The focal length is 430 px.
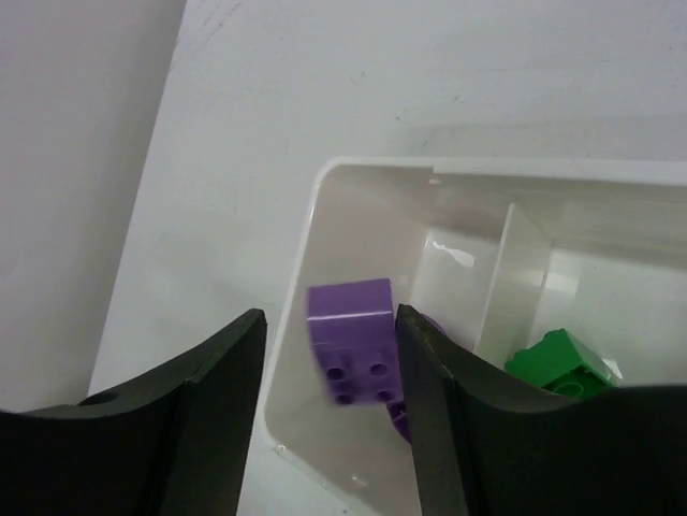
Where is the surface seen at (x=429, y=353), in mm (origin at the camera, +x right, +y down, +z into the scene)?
(19, 21, 98)

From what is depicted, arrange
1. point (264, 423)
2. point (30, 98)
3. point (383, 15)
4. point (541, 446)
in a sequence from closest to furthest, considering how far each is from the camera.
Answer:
point (541, 446)
point (264, 423)
point (383, 15)
point (30, 98)

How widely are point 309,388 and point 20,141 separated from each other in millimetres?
546

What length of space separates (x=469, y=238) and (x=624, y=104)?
0.100 metres

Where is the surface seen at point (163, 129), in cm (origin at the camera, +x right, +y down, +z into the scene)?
(-24.1, -17.4, 55.9)

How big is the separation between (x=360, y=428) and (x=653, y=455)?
0.710 ft

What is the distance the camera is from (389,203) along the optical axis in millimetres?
230

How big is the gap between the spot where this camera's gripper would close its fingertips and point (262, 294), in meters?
0.229

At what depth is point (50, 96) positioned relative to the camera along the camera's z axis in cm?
54.7

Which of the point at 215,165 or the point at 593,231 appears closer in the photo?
the point at 593,231

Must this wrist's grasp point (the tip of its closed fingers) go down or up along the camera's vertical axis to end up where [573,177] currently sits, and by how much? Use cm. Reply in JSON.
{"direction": "up", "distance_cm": 4.5}

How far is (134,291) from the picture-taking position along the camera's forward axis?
0.537 metres

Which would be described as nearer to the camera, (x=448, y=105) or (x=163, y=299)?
(x=448, y=105)

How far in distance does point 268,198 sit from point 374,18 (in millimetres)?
171

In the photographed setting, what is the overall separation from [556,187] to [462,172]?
0.032 m

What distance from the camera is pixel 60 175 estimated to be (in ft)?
1.873

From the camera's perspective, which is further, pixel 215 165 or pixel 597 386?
pixel 215 165

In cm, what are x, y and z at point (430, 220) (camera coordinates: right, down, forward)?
(5.0, -2.4, 25.1)

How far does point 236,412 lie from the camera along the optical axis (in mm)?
105

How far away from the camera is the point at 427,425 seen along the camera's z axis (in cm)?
8.7

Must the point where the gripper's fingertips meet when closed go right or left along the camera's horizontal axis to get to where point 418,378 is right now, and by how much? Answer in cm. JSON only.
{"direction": "right", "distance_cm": 2.2}

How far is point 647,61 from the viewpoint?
0.204 metres

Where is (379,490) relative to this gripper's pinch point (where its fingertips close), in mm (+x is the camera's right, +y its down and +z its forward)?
(19, 75, 25)

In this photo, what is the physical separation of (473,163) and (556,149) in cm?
10.2

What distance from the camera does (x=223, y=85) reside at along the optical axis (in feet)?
1.557

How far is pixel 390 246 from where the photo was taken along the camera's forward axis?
0.245 m

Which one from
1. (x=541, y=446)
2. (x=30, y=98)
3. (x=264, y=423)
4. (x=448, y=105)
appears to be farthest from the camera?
(x=30, y=98)
